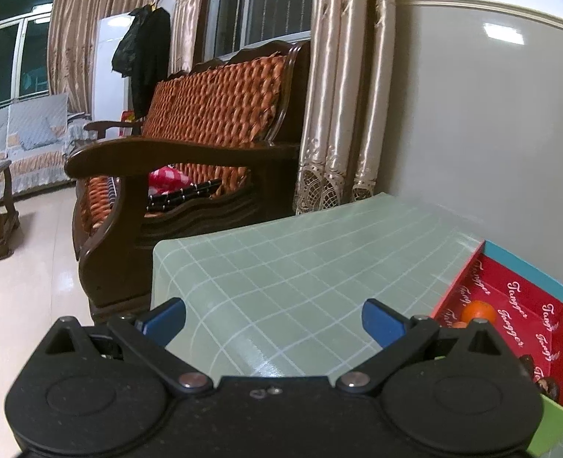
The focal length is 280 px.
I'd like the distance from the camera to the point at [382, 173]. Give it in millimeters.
About 679 mm from the camera.
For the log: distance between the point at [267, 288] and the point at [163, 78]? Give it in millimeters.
About 1983 mm apart.
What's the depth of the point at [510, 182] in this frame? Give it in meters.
The point at [510, 182] sits about 0.420 m away.
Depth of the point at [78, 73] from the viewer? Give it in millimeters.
The point at [78, 73] sits about 2053 mm away.
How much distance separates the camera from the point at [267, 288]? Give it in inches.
I'd estimate 10.6 in.
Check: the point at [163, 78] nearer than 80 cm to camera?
nope
